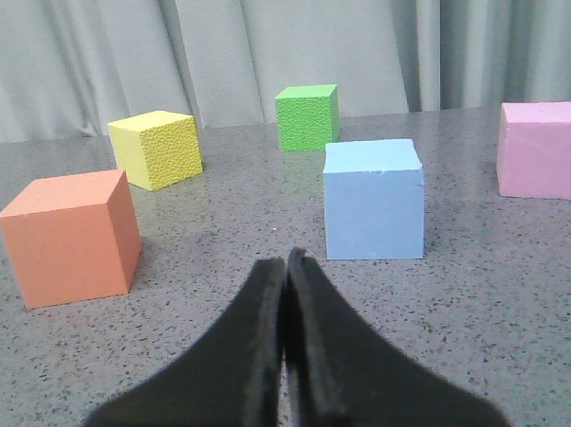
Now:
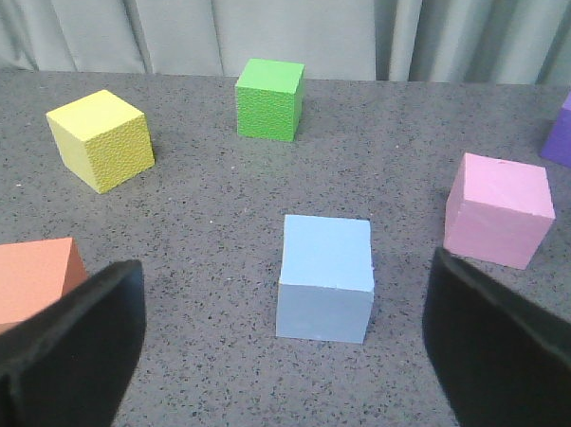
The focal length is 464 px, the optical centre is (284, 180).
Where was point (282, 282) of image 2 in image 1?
[325, 172]
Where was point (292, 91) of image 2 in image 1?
[327, 95]
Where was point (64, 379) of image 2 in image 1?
on the gripper
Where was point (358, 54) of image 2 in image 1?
[388, 88]
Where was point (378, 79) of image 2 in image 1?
[411, 111]
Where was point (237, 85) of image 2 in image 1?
[277, 100]
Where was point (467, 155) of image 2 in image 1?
[504, 104]
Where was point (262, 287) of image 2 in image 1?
[310, 231]
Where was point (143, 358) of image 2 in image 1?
[190, 282]
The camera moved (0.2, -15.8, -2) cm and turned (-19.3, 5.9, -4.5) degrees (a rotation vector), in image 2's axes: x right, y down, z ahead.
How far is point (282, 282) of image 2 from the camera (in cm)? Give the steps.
In image 1: (325, 172)
Lens distortion: small
Corrected for the turn = (325, 172) rotated by (19.3, -5.9, 4.5) degrees = (285, 10)
Disparity in y = 10 - 282 = -272 px
Pixels from centre = 10 - 180 = -170 px
Depth = (focal length * move down - pixels from centre * move ahead) / disparity = (464 * (-15.8) - (-170) * (-2)) / (-272) = (-7331.2 - 340) / (-272) = -7671.2 / (-272) = 28.2 cm
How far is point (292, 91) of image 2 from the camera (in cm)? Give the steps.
In image 1: (327, 95)
Lens distortion: small
Corrected for the turn = (327, 95) rotated by (19.3, -5.9, 4.5) degrees = (295, -81)
Disparity in y = -81 - 91 = -172 px
Pixels from centre = -81 - 180 = -261 px
Depth = (focal length * move down - pixels from centre * move ahead) / disparity = (464 * (-15.8) - (-261) * (-2)) / (-172) = (-7331.2 - 522) / (-172) = -7853.2 / (-172) = 45.7 cm
